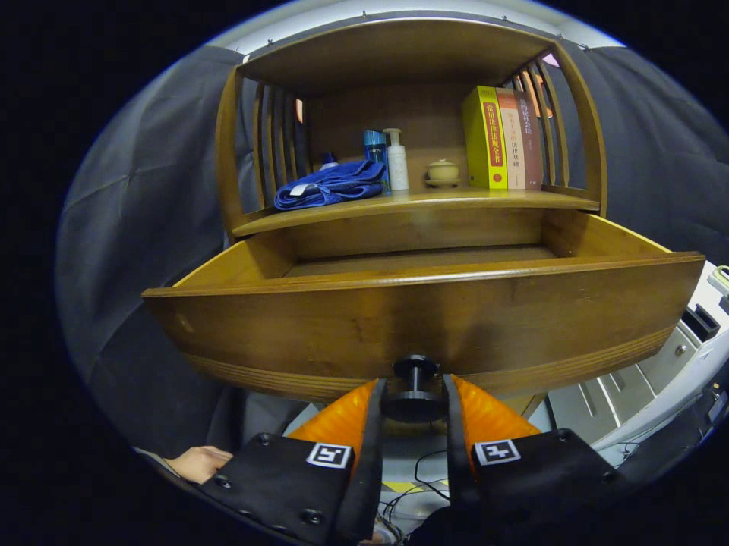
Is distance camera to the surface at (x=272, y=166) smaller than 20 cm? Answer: no
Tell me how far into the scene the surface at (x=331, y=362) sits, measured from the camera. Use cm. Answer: ~16.2 cm
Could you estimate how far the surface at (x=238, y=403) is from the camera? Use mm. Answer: ~651 mm
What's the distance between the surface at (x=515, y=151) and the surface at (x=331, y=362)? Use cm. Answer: ~52.2 cm
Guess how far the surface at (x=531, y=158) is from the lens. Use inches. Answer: ~14.6 in
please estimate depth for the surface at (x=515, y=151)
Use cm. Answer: ~37.6 cm
